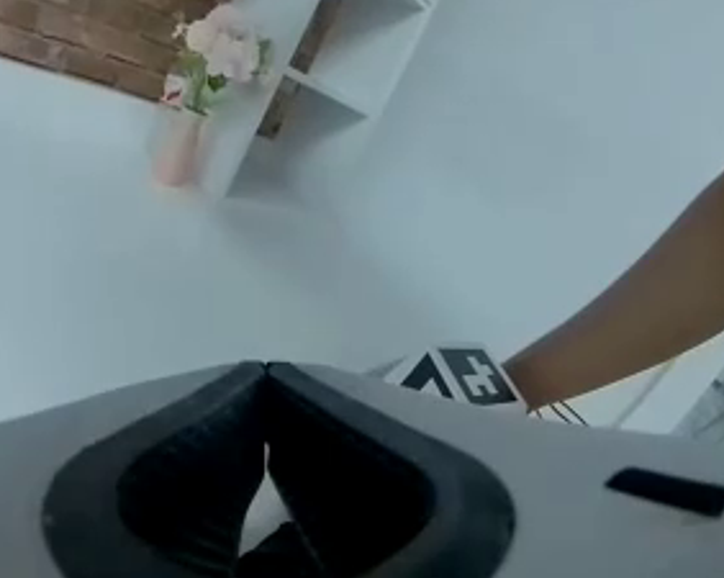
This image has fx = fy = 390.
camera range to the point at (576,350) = 12 inches
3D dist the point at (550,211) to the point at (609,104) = 11 inches
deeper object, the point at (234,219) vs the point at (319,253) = the point at (319,253)
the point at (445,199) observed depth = 40 inches
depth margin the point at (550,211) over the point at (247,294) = 17 inches
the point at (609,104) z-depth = 31 inches
